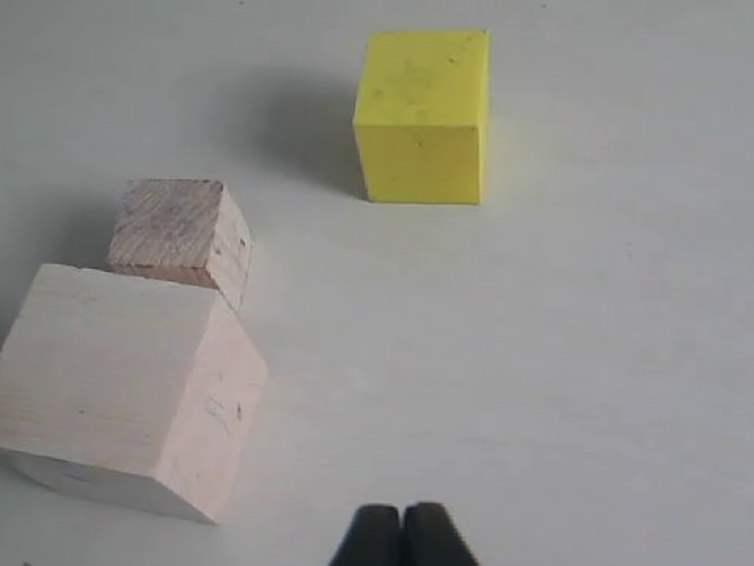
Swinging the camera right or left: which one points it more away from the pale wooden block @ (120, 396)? right
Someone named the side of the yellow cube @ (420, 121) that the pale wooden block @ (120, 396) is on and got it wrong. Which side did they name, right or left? right
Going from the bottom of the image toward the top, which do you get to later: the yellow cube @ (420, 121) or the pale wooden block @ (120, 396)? the yellow cube
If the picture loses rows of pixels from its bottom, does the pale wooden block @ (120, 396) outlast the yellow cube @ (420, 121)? no
